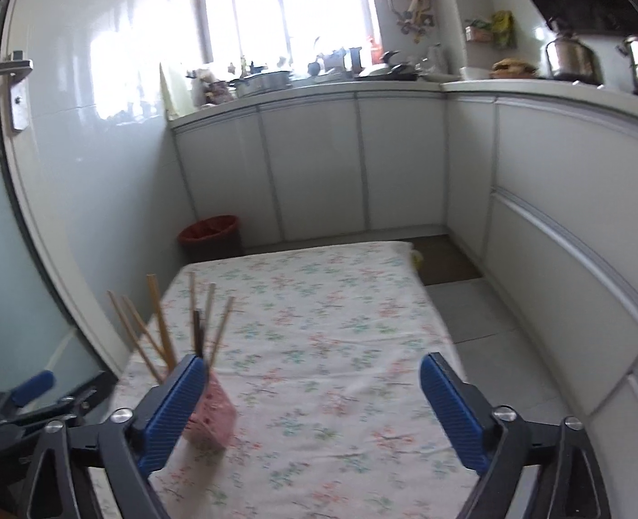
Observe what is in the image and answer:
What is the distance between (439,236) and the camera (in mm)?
1361

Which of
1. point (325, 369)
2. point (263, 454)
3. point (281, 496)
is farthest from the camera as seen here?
point (325, 369)

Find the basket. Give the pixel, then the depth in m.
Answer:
(217,418), 0.295 m

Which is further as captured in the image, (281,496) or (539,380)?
(539,380)

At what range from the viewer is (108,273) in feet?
1.992

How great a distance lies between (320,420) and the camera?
13.17 inches

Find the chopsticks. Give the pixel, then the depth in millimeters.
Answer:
[162, 327], 301 millimeters

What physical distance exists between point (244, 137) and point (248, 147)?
0.161 ft

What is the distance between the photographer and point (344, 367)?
41.2cm

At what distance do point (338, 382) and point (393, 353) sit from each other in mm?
101

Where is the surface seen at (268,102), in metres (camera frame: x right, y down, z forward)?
(-0.202, -0.641, 0.996)

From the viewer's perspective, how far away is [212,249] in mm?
1001

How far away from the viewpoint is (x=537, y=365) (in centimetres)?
62.2

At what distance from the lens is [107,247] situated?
2.005 feet

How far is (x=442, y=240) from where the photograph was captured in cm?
133.2

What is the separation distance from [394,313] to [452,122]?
3.175ft

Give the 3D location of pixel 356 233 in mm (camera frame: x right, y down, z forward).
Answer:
(178, -124, 1314)

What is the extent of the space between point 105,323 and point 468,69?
135.8 cm

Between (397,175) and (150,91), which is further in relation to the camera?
(397,175)
